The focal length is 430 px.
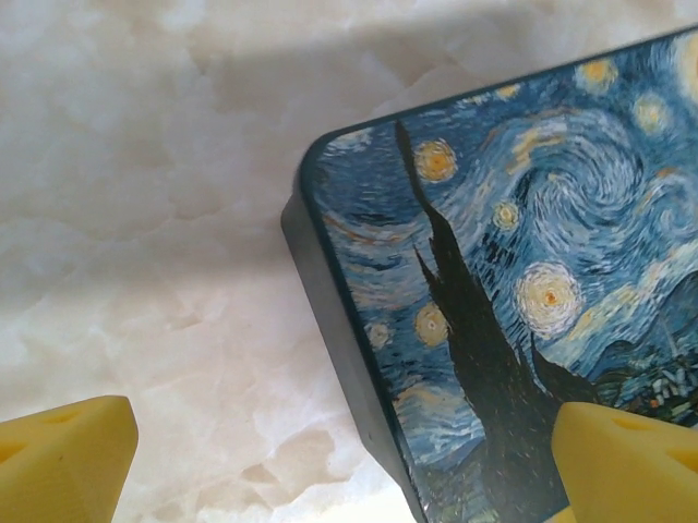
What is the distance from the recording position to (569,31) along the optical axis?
0.234 metres

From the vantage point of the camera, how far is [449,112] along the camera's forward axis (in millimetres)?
126

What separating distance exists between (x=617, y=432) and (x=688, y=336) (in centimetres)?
9.6

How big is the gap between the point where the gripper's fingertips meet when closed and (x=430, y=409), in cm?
3.5

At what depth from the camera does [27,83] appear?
0.168m

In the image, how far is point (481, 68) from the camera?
0.219 m

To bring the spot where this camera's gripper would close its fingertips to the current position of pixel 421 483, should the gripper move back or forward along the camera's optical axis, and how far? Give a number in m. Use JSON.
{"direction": "forward", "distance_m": 0.023}

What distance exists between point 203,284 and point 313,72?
4.27 inches

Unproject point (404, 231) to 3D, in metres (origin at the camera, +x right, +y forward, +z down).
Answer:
(0.017, 0.121, -0.009)

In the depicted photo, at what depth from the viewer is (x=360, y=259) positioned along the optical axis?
11.7 cm

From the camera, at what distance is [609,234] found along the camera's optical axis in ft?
0.451

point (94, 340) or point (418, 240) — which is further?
point (94, 340)

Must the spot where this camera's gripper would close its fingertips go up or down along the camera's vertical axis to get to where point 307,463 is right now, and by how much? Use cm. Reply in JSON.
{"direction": "down", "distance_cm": 5.1}

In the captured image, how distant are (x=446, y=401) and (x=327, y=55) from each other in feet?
0.531

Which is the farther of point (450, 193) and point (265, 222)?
point (265, 222)

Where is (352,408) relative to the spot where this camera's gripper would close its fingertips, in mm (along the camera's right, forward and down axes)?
(4, 91, 27)

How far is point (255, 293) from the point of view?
0.184m

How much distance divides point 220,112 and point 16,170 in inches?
3.24

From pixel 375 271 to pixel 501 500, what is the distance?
0.247 ft

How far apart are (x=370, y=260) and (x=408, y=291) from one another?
0.014 metres

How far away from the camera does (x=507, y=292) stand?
127 mm

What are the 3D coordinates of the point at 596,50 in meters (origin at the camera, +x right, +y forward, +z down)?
(0.142, 0.237, -0.120)

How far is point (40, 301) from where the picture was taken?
164mm

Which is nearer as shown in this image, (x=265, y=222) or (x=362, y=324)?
(x=362, y=324)

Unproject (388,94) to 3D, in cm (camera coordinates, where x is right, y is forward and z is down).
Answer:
(2.3, 20.5, -8.2)
